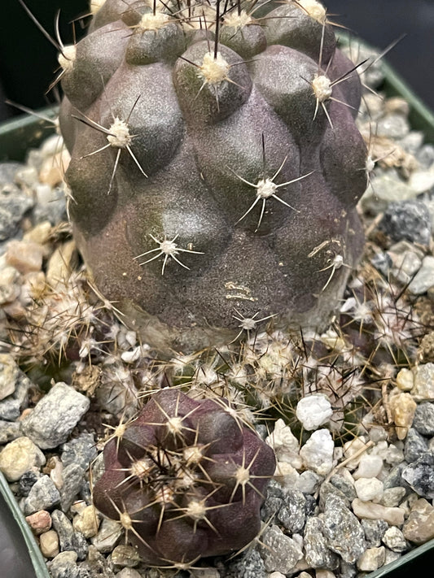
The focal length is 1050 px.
Input: Give me the width of the cactus crown at column 185, row 479, please. (in cm) No need to be exact. Answer in JSON.
Output: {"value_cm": 3}
Input: Tell me the distance from the camera to the gray pebble at column 55, row 416. (in cm) No need to be exact. Answer in JSON.
Output: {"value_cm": 19}
Input: So how far away from us is the cactus crown at column 185, row 479 in this picture, in cm? No need to be exact. Answer in JSON.
Output: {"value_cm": 17}
Input: What's the camera depth reading for the white pebble at column 378, row 512, in cm? No need to be exact. Answer in JSON.
Output: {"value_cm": 19}
